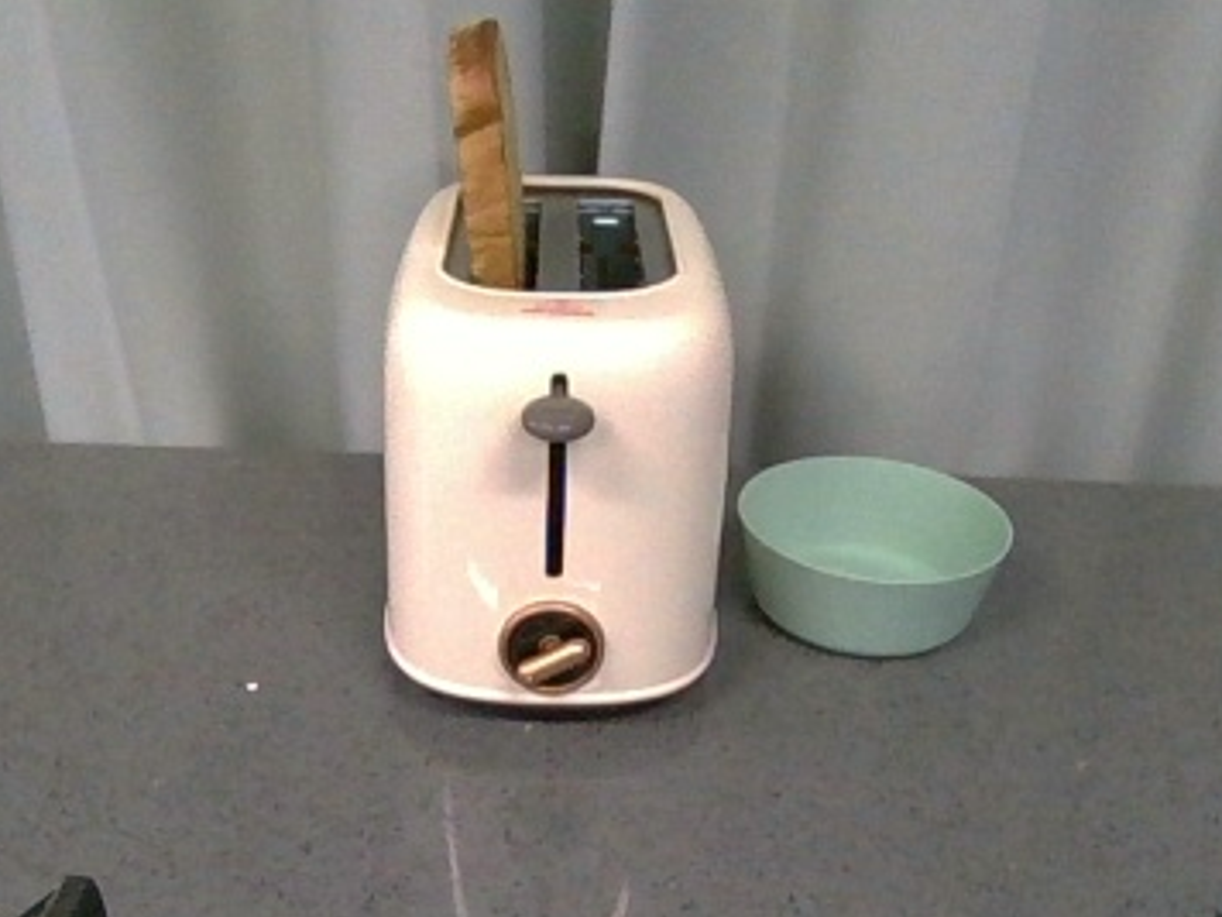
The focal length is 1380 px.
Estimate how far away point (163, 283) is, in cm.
71.7
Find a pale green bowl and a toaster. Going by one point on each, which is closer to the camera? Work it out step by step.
Pale green bowl: at (873, 551), depth ≈ 66.8 cm
Toaster: at (561, 406), depth ≈ 45.4 cm
Comparison: 45.4 < 66.8
Closer: toaster
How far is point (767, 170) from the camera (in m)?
0.670
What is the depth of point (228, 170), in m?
0.709
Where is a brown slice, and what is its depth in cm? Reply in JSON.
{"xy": [482, 121], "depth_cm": 49.5}
